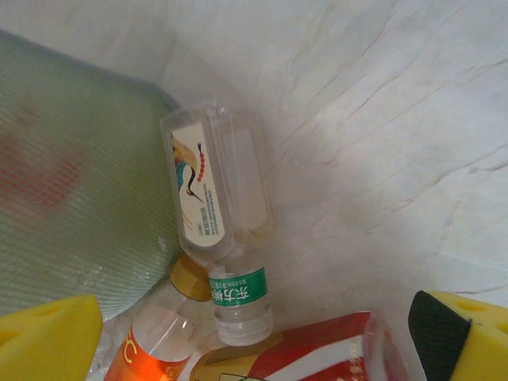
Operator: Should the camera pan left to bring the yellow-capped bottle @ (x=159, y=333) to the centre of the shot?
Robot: yes
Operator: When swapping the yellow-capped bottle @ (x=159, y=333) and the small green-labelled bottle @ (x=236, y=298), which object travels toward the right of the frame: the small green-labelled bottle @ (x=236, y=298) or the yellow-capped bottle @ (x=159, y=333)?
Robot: the yellow-capped bottle
